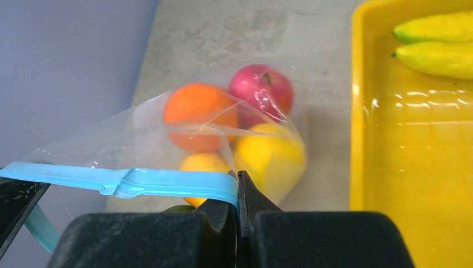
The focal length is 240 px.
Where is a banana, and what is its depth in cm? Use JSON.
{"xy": [440, 58], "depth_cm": 24.0}
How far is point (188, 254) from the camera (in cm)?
3.1
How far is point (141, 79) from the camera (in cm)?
60.7
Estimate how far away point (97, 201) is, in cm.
61.3
